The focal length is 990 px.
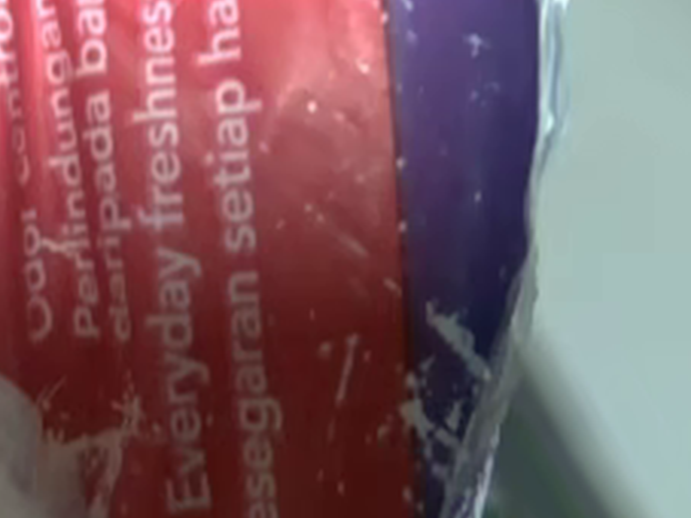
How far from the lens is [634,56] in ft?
1.80

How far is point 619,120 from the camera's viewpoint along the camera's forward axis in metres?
0.54

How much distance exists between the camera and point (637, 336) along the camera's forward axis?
1.701 feet

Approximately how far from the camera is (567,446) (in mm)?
391

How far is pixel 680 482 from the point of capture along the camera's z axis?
1.683 feet
